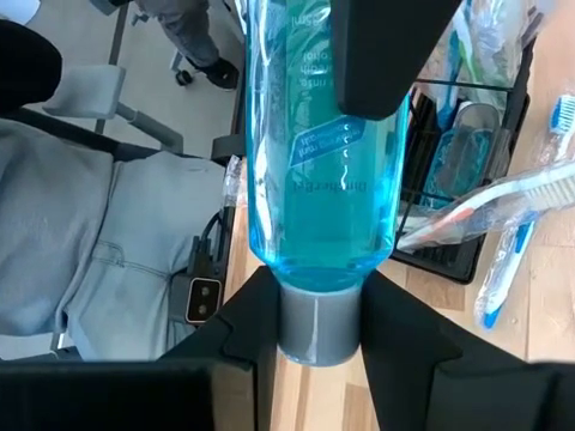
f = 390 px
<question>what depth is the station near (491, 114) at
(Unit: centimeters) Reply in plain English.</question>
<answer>The depth of the station near (491, 114) is 24.0 centimeters.</answer>
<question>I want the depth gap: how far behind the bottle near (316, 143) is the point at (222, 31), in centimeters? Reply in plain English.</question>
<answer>Along the optical axis, the point at (222, 31) is offset behind the bottle near (316, 143) by 140.0 centimeters.</answer>
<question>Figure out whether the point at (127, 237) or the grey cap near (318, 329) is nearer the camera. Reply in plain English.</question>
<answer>Of the grey cap near (318, 329) and the point at (127, 237), the lower depth value goes to the grey cap near (318, 329).</answer>
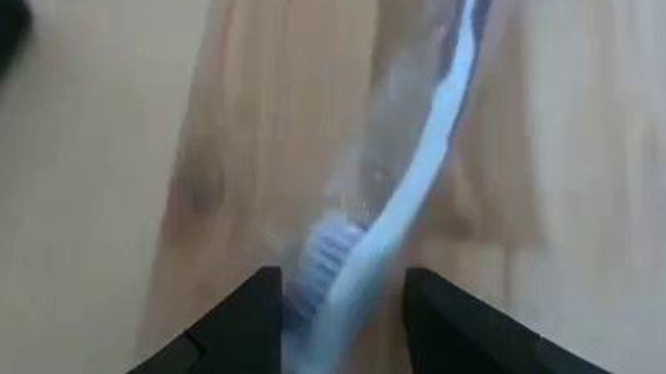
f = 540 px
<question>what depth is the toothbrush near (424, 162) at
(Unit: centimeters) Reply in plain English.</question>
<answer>The depth of the toothbrush near (424, 162) is 12.3 centimeters.</answer>
